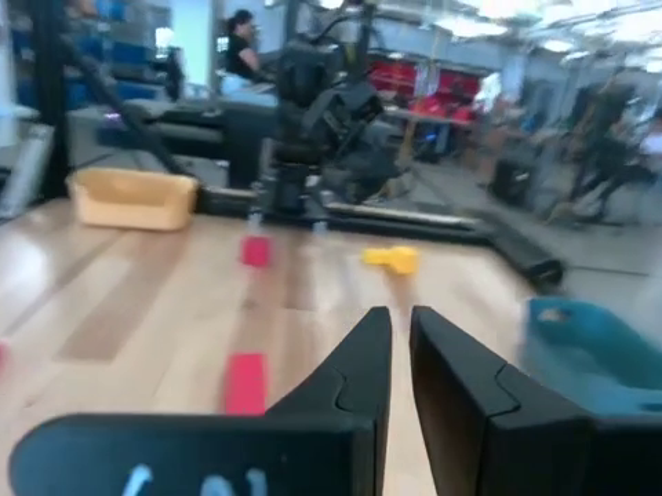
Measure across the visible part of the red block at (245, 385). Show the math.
Actual span ≈ 3.0 cm
Edge pixels: (225, 385), (265, 385)
Apparent span = 265 - 225 = 40 px
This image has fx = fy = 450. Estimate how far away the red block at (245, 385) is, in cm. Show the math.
Depth = focal length * actual span / apparent span = 450 * 3.0 / 40 = 33.8 cm
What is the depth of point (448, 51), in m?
4.838
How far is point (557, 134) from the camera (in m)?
4.975
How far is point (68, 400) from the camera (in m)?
0.313
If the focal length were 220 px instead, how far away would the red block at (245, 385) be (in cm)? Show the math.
Depth = focal length * actual span / apparent span = 220 * 3.0 / 40 = 16.5 cm
